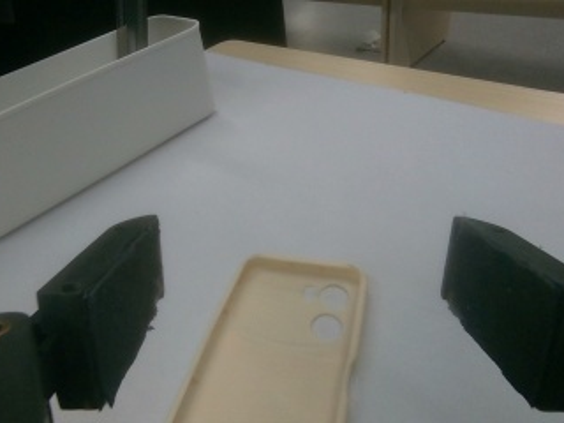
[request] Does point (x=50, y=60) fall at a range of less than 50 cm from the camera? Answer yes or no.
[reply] Yes.
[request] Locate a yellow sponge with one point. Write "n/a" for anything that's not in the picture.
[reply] n/a
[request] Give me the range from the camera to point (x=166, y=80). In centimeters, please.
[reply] 36.3 cm.
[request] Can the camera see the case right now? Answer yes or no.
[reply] Yes.
